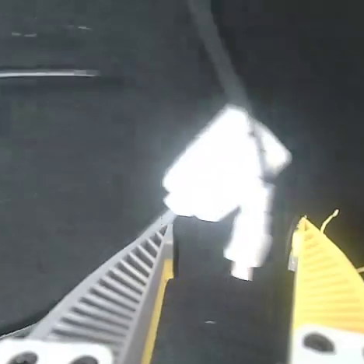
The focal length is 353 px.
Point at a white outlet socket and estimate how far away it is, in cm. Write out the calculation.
Pixel: (222, 173)
Edges: (210, 221), (282, 146)
Size in pixels = sqrt((282 - 210)**2 + (221 - 146)**2) = 104 px
Actual size ~ 5.0 cm
Distance from the camera = focal length * actual size / size in pixels = 353 * 5.0 / 104 = 17.0 cm
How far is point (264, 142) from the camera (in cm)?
16.5
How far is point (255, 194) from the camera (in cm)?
17.2
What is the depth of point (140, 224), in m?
0.175
